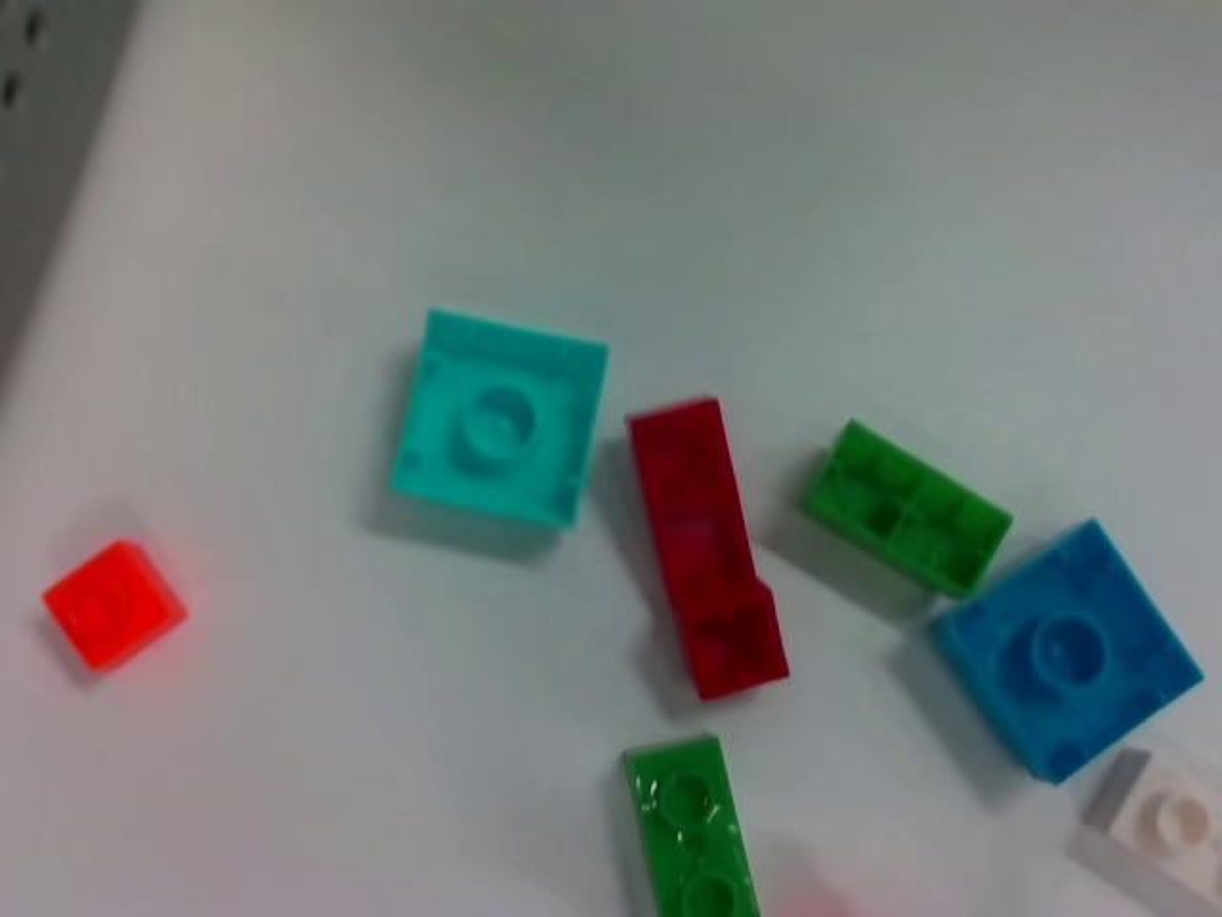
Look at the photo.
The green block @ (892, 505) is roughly 1.7 centimeters across.
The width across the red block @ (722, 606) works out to 1.5 centimeters.
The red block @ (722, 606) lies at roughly 19.0 centimeters from the camera.
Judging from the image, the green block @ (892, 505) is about 3.1 centimeters long.
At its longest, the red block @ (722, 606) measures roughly 4.8 centimeters.
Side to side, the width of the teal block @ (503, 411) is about 3.1 centimeters.
